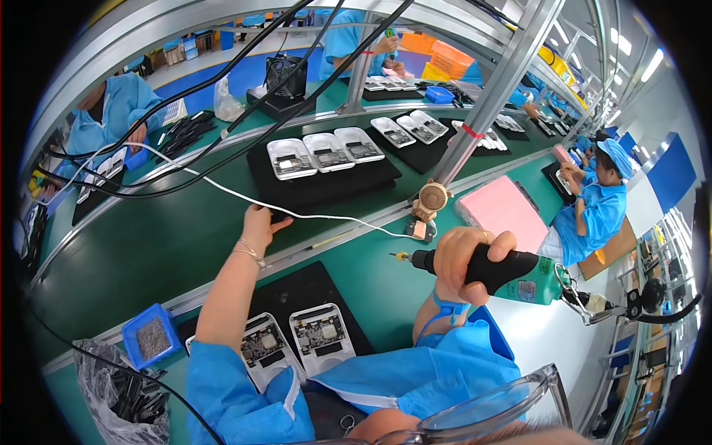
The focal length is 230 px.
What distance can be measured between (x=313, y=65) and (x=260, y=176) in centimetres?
96.4

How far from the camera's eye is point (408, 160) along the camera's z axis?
0.672 m

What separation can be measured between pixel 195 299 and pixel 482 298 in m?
0.457

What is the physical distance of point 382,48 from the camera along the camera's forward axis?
690 millimetres

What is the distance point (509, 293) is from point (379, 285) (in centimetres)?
32.7

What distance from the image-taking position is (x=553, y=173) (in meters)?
0.865

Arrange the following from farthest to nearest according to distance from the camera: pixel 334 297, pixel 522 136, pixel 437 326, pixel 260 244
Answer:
pixel 522 136, pixel 334 297, pixel 260 244, pixel 437 326

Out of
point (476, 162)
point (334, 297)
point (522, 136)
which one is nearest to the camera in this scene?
point (334, 297)

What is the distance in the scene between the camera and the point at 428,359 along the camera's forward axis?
10.29 inches

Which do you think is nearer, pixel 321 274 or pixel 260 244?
pixel 260 244

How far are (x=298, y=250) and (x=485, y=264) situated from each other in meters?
0.387

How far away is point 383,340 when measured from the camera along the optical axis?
412 mm

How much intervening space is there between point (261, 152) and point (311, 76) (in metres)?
0.860

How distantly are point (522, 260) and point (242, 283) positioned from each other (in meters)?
0.347

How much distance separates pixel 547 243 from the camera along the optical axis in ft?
2.905

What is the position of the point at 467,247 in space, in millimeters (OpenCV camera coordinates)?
(92, 10, 184)

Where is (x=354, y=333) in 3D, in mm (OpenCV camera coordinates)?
(-14, 181, 397)

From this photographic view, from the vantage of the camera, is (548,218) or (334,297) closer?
(334,297)

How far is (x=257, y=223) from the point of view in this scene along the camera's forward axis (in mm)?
396

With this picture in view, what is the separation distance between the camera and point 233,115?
613 millimetres

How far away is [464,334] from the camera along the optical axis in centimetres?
30.6

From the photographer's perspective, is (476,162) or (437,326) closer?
(437,326)

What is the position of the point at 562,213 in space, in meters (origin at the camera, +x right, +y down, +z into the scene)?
(1.065, -0.119, 0.860)
